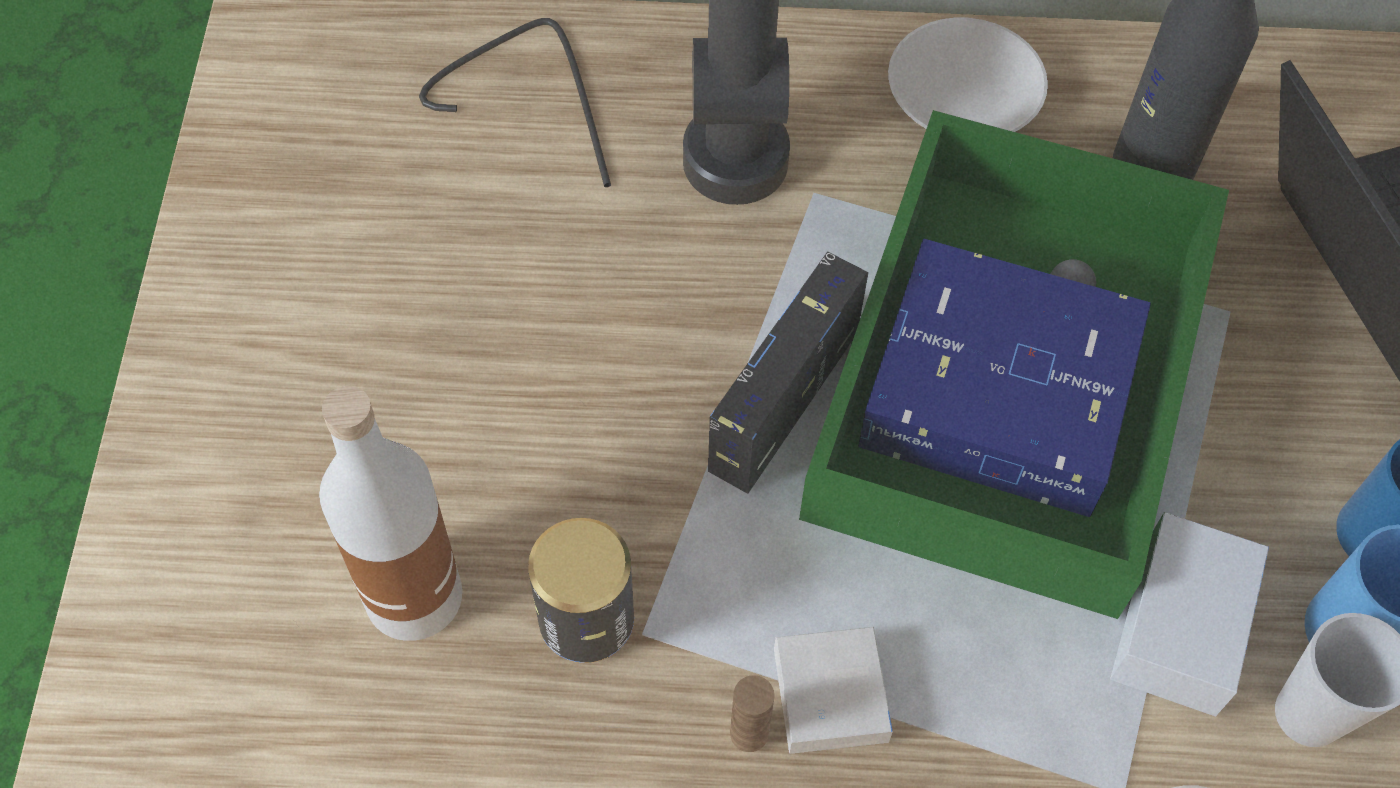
[request] So which is further, the point at [1190, 268] or the cylinder at [751, 713]?
[reply] It would be the point at [1190, 268].
[request] So which is further, the bottle at [387, 523] or the box at [786, 372]?
[reply] It would be the box.
[request] So which is further, the point at [928, 325] or the point at [803, 87]?
[reply] It would be the point at [803, 87].
[request] i need the depth for the point at [875, 531]
[reply] Its depth is about 1.29m.
